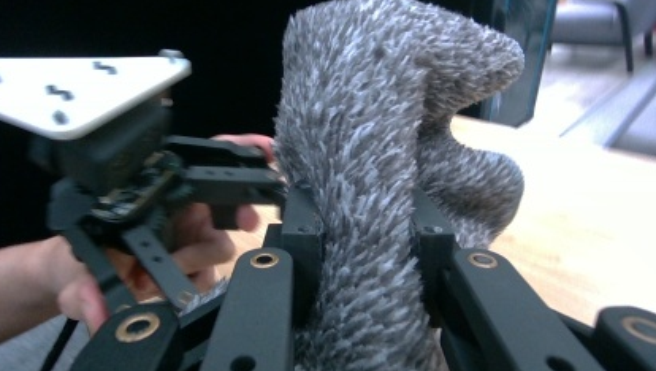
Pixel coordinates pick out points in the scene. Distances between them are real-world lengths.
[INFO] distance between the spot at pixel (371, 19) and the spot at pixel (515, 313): 72 millimeters
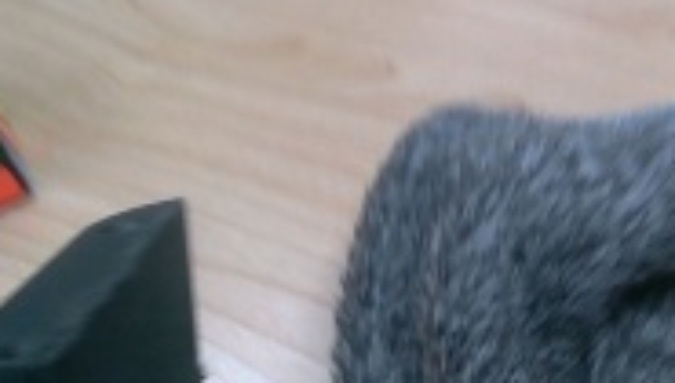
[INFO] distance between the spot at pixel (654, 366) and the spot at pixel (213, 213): 140 millimeters
